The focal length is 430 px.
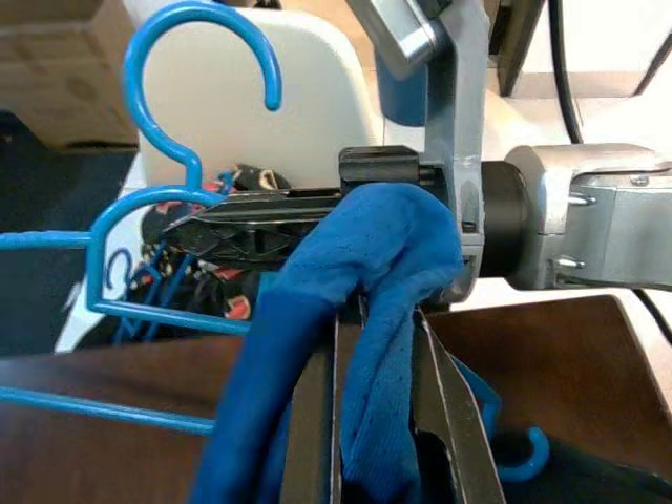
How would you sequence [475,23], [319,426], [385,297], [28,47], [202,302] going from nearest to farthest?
[319,426] → [385,297] → [475,23] → [202,302] → [28,47]

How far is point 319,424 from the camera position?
6.3 cm

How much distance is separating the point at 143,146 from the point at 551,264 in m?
0.47

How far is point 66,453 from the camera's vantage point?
239 mm

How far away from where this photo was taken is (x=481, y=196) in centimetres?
14.4

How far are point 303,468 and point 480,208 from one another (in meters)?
0.11

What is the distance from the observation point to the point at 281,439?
82 mm

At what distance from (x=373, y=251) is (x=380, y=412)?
0.04 m

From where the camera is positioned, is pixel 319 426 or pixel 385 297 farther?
pixel 385 297

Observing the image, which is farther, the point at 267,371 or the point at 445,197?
the point at 445,197

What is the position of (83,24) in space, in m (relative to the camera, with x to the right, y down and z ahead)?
(-0.542, -0.478, 0.911)

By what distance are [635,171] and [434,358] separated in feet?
0.41

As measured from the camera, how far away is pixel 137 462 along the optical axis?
0.23 meters

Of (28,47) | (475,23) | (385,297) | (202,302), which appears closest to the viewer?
(385,297)

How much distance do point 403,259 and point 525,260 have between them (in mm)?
79

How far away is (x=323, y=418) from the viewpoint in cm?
6.3

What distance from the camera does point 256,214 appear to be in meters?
0.14

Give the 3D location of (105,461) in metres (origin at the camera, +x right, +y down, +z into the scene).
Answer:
(-0.128, 0.114, 0.235)

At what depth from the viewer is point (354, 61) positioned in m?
0.37

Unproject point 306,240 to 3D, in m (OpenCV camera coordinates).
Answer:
(-0.008, -0.002, 0.100)

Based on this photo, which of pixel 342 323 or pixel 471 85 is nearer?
pixel 342 323

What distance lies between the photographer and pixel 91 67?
0.97 meters
